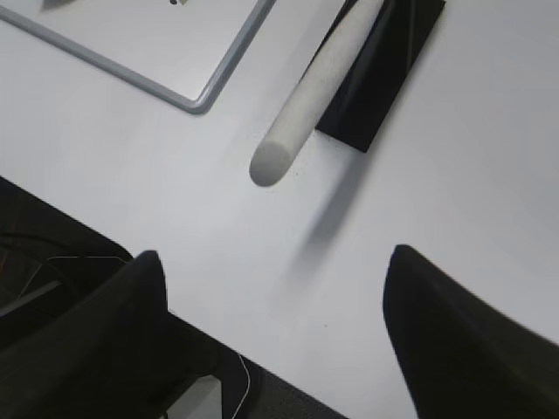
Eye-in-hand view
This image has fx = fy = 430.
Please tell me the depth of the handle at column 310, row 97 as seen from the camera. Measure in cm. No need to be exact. 20 cm
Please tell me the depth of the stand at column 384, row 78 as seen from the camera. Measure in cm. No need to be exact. 34 cm
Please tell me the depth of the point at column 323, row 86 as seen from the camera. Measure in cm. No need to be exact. 20 cm
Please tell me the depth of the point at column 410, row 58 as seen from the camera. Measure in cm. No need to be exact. 33 cm
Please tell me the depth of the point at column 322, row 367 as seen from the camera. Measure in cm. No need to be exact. 31 cm
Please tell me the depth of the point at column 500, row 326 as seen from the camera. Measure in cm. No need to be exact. 8 cm
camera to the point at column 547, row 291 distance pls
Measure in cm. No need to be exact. 31 cm
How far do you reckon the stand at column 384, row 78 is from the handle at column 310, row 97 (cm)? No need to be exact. 17 cm
